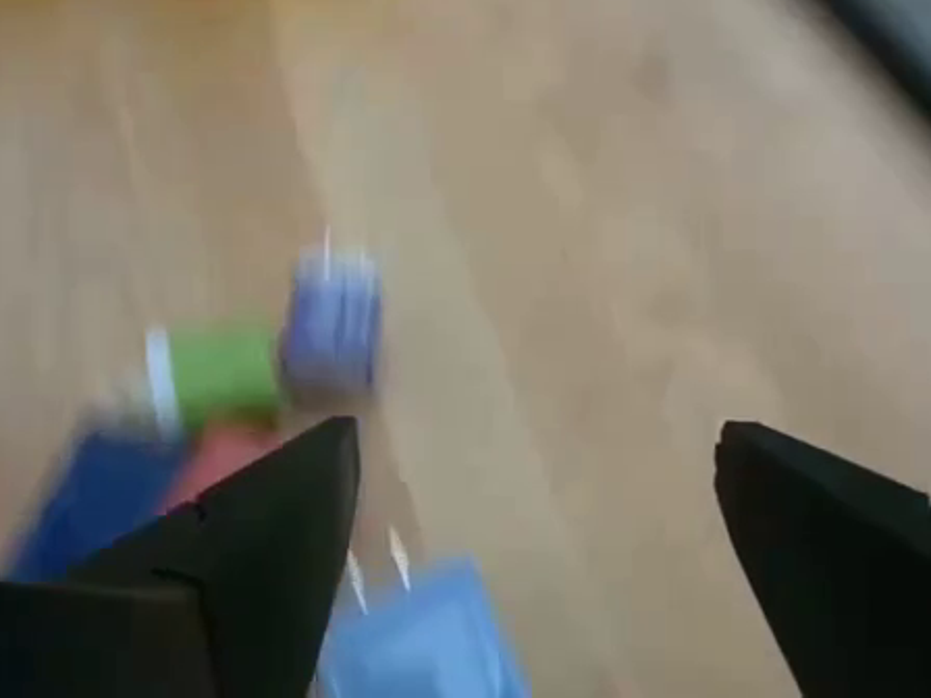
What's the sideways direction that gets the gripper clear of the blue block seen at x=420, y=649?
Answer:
right
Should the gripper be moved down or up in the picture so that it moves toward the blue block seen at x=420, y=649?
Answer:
down
